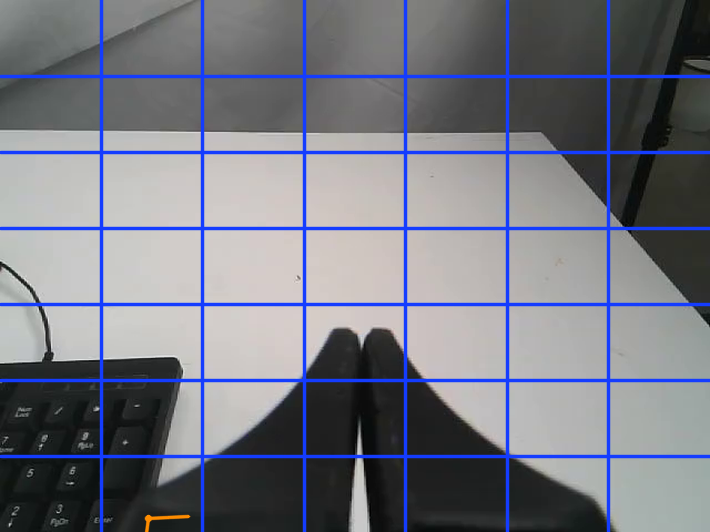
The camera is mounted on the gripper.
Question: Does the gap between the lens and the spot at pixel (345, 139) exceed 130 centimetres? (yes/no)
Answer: No

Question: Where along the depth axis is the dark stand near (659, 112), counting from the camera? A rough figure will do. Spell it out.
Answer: Ninety-four centimetres

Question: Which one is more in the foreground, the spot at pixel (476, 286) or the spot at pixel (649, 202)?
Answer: The spot at pixel (476, 286)

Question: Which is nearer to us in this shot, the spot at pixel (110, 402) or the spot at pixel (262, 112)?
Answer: The spot at pixel (110, 402)

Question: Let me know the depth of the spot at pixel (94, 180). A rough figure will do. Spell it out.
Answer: Fifty-six centimetres

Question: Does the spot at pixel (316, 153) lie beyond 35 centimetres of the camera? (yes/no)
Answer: Yes

